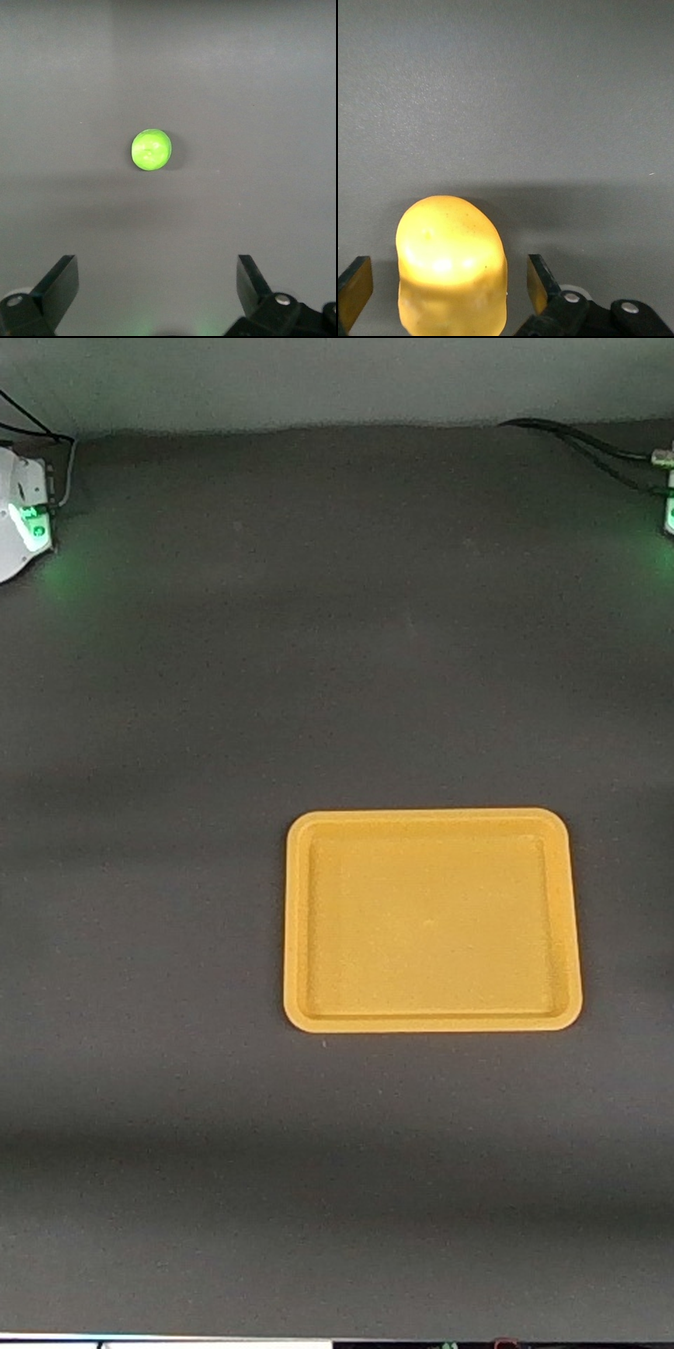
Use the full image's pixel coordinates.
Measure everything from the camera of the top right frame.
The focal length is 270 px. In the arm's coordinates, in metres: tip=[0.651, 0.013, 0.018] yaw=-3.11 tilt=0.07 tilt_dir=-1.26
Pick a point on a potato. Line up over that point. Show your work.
Potato: at (450, 259)
Where the gripper would land: (450, 273)
Gap right in the picture: about 0.003 m
Gap up in the picture: about 0.017 m
Picture right, in the arm's axes = (cos(yaw), sin(yaw)) = (cos(-3.11), sin(-3.11)) = (-1.000, -0.032)
Picture up, in the arm's axes = (-sin(yaw), cos(yaw)) = (0.032, -1.000)
Move = gap right * picture right + gap up * picture up = 0.003 * (-1.000, -0.032) + 0.017 * (0.032, -1.000) = (-0.002, -0.017) m
Goal = tip + move = (0.651, 0.013) + (-0.002, -0.017) = (0.649, -0.004) m
Length of the move = sqrt((-0.002)^2 + (-0.017)^2) = 0.017 m
Already lined up (within 0.02 m)? 0.017 < 0.02, so yes
